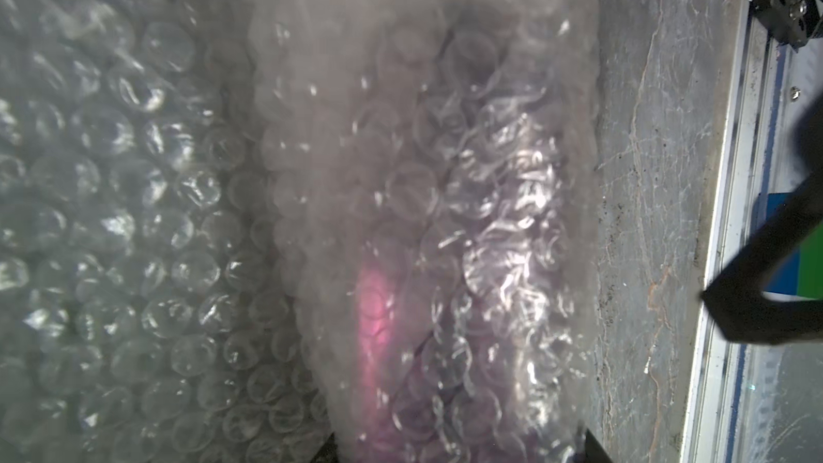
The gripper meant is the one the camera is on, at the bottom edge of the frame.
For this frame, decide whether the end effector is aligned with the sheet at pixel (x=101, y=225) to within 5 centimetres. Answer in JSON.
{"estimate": false}
